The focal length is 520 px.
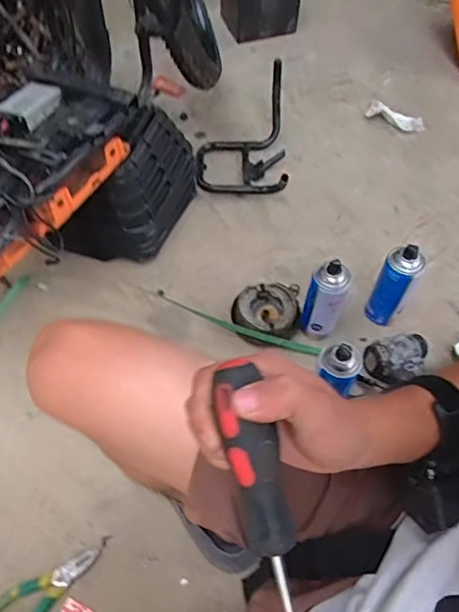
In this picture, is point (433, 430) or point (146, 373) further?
point (146, 373)

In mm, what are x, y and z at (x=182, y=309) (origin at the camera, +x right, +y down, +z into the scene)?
(-92, 11, 1007)

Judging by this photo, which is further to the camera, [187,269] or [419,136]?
[419,136]

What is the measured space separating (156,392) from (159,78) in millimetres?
1246

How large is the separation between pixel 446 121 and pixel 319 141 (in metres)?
0.347

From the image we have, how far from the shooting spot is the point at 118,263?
1.090 meters

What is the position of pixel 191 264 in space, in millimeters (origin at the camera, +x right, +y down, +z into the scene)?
(-82, -82, 1093)

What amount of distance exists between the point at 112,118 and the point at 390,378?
653mm

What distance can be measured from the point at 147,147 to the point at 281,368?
0.763 m

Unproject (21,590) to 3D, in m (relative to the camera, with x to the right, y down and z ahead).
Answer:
(-0.302, 0.414, 0.706)

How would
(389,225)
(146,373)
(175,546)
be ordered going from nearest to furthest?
(146,373) → (175,546) → (389,225)

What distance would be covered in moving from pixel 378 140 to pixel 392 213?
10.14 inches

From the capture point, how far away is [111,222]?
3.278 feet

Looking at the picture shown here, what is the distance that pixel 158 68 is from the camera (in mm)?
1501

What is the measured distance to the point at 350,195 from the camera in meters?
1.260

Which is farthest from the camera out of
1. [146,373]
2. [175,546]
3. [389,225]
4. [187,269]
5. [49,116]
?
[389,225]

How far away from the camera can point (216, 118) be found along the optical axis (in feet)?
4.580

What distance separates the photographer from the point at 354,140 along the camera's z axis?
4.457ft

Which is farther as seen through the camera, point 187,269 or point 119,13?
point 119,13

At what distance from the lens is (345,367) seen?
78.2cm

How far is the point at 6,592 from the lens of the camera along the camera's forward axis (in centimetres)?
70.6

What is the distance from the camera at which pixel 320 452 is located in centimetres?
29.7

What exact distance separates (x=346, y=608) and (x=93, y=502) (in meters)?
0.523
